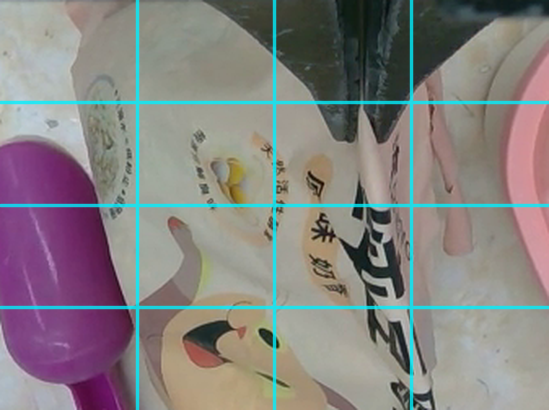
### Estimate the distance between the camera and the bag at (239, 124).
Approximately 17.5cm.

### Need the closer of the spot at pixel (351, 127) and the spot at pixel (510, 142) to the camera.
The spot at pixel (351, 127).

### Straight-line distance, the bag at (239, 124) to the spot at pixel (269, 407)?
Approximately 11.7cm.

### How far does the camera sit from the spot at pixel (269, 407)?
Approximately 24.0cm.

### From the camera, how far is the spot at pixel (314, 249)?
Approximately 17.4cm.

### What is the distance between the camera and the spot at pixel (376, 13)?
Approximately 7.7cm.

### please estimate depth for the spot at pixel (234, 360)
Approximately 23.4cm.

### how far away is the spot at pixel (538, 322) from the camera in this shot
Approximately 39.3cm.

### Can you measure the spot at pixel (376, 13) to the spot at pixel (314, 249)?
Approximately 10.3cm.

